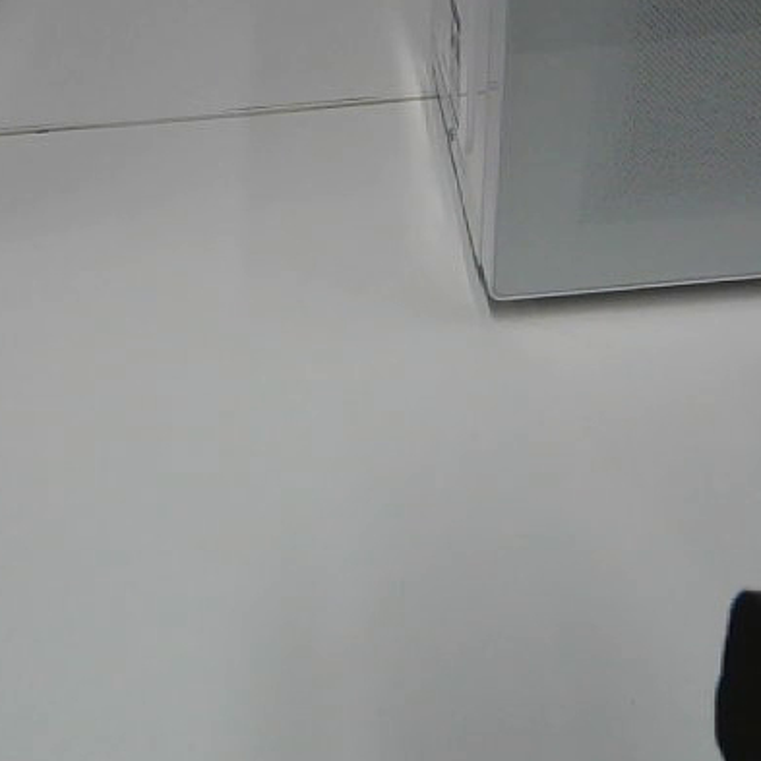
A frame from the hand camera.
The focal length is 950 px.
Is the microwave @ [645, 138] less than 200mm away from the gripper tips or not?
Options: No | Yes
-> No
